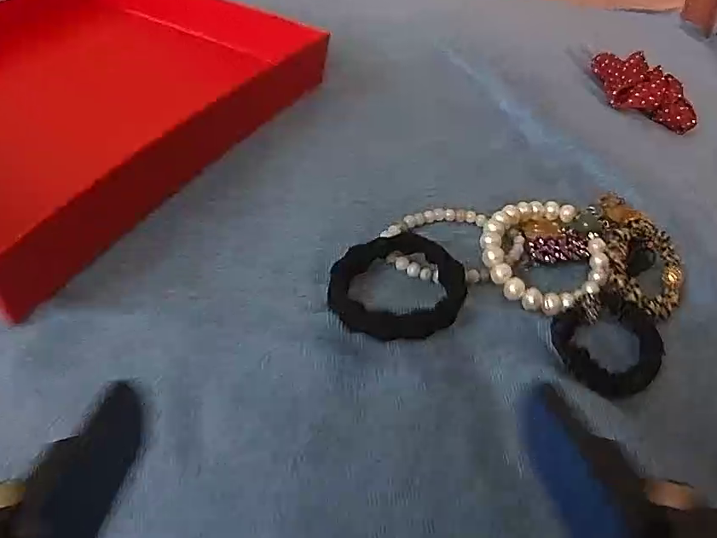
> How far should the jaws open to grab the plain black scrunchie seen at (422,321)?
2.2 inches
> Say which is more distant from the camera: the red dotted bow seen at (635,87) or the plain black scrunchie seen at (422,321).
the red dotted bow
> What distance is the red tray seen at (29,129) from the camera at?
9.8 inches
